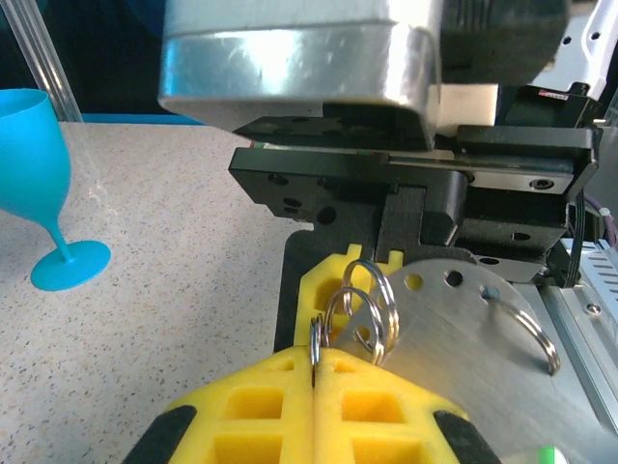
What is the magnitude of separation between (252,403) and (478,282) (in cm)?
5.9

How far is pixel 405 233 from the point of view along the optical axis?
0.322 ft

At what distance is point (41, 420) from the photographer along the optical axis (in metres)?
0.260

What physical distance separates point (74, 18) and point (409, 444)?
0.850 m

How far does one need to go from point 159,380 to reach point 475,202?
0.858 ft

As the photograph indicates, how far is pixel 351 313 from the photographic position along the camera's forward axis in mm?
101

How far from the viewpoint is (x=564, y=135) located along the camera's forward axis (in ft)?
0.315

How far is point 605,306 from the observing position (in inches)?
12.63

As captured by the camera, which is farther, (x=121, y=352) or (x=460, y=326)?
(x=121, y=352)

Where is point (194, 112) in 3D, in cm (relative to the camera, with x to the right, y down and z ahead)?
(-2.0, -2.1, 6.7)

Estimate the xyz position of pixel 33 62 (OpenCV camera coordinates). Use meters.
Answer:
(-0.506, -0.310, 0.682)

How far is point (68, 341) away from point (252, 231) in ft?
0.658

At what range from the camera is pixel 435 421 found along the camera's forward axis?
6.0 centimetres

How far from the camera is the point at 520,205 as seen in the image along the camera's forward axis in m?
0.114

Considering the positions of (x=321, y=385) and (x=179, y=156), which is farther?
(x=179, y=156)

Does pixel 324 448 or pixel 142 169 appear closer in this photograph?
pixel 324 448

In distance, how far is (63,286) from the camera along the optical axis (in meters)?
0.361
